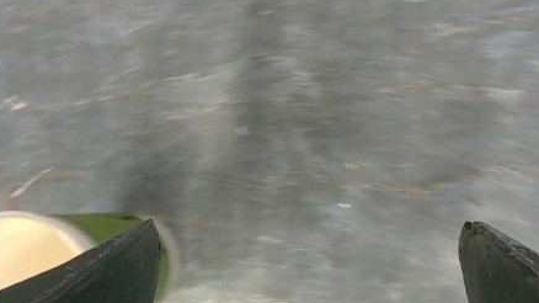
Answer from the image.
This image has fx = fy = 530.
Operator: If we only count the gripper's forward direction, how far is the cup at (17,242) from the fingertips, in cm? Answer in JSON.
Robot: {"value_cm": 5.1}
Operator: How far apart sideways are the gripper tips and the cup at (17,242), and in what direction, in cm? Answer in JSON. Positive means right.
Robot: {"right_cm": -13.8}
